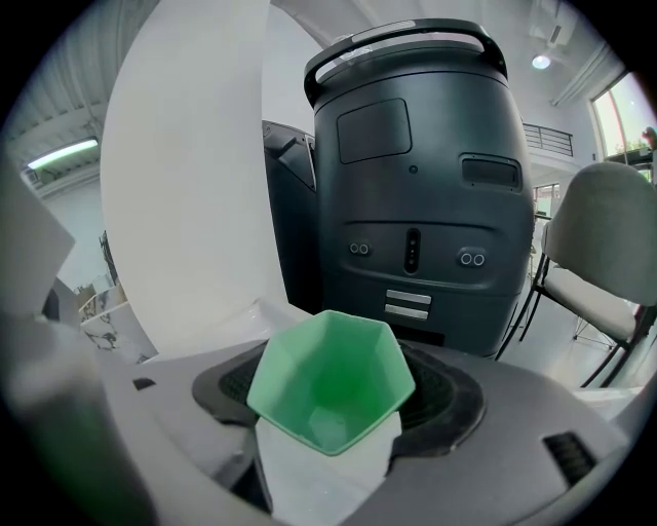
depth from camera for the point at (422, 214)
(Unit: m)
approx. 0.254 m

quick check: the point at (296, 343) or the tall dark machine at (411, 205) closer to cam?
the point at (296, 343)

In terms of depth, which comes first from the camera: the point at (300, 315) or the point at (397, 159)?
the point at (300, 315)

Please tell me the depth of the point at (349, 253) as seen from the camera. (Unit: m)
approx. 0.370 m

